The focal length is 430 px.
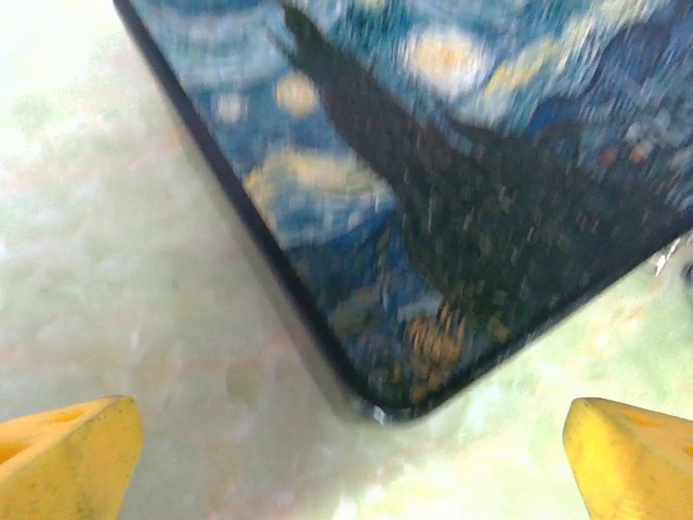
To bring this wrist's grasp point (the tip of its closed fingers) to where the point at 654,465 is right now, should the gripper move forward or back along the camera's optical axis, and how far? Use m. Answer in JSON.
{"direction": "back", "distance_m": 0.027}

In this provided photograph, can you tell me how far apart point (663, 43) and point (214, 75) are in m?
0.162

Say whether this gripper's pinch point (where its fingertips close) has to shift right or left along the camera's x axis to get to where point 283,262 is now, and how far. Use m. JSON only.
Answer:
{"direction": "left", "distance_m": 0.018}

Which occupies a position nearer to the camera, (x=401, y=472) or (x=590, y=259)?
(x=590, y=259)

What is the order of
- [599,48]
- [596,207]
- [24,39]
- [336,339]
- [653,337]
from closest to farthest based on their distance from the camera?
[336,339]
[596,207]
[599,48]
[653,337]
[24,39]

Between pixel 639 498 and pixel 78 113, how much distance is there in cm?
27.5

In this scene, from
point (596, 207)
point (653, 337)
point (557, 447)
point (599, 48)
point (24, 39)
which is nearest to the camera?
point (596, 207)

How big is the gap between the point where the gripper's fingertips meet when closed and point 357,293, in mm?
26

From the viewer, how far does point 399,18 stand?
0.151 m

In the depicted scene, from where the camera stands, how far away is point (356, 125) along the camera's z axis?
0.430 ft

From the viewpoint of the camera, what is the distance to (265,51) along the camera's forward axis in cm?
14.0

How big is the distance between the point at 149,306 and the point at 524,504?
17.9 centimetres

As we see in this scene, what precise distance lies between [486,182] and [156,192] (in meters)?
0.161

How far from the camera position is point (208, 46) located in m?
0.139

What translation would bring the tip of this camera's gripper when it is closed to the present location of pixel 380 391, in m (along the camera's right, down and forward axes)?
(0.007, 0.001, 0.005)

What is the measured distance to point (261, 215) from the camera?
117 mm

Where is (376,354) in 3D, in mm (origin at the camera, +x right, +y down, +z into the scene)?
(7, 23, 104)

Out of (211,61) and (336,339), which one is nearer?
(336,339)

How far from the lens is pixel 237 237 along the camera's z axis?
20.6cm

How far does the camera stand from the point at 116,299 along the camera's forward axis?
0.189 m

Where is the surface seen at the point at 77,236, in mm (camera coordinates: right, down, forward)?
(-127, -11, 199)

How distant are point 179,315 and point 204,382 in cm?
3.2

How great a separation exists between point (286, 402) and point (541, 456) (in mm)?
110

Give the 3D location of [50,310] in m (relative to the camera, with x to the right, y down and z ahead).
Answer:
(-0.130, 0.022, 0.185)

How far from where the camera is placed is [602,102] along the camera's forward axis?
0.143 m

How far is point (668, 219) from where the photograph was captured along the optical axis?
127mm

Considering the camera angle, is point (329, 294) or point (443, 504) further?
point (443, 504)
